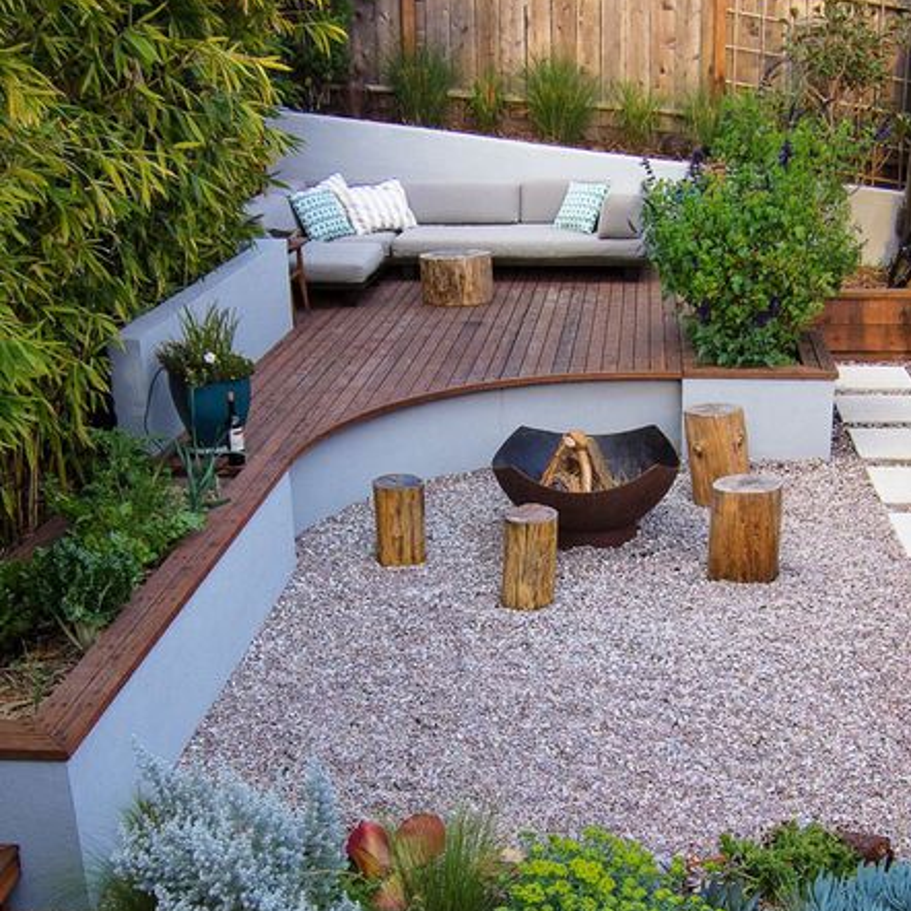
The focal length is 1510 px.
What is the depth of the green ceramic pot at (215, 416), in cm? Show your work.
Edge pixels: (170, 393), (252, 393)
True size ≈ 31.7 cm
Apparent size = 252 - 170 = 82 px
Depth = focal length * true size / apparent size = 1510 * 31.7 / 82 = 583.7 cm
